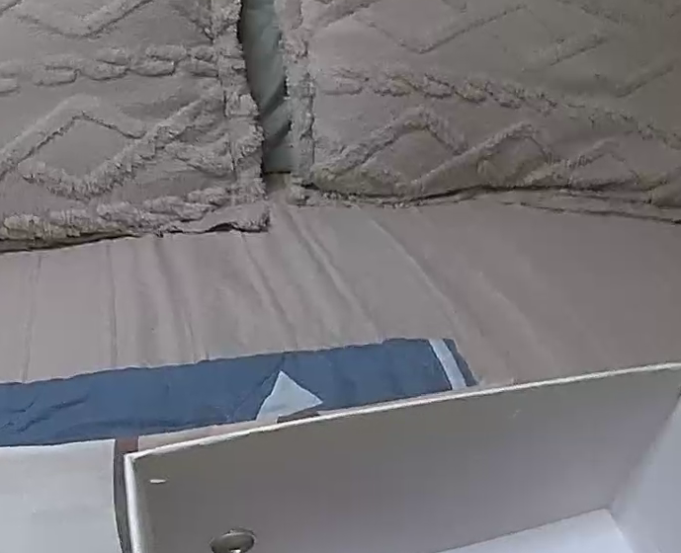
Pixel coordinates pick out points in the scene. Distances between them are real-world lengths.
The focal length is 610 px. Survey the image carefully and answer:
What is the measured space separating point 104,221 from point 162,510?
1.294 ft

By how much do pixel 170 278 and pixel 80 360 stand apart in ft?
0.388

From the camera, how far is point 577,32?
0.648 m

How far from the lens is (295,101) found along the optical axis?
1.906 ft

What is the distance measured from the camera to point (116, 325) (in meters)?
0.438

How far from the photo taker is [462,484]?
25.2cm

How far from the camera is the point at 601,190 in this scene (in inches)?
27.57

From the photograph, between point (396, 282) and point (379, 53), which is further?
point (379, 53)

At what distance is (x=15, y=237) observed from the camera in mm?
511

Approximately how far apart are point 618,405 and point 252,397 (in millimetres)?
207

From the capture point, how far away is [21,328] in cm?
42.6

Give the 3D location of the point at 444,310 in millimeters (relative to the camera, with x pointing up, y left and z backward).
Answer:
(-25, -83, -483)

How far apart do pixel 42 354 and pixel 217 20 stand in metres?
0.354

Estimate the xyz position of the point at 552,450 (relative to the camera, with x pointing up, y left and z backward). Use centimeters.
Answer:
(-7.4, -9.9, -26.0)

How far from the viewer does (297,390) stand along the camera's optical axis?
361 millimetres

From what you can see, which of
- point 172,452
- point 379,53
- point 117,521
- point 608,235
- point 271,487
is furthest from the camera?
point 608,235

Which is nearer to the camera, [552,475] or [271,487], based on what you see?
[271,487]

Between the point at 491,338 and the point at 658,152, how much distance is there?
1.455 ft

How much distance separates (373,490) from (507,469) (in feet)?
0.219

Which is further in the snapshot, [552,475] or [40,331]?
[40,331]

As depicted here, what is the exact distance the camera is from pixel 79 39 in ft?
1.579

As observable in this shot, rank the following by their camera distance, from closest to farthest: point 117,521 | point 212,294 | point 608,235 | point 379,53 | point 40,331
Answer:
point 117,521
point 40,331
point 212,294
point 379,53
point 608,235

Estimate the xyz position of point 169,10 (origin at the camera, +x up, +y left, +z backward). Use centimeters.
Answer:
(25.6, 14.3, -51.3)
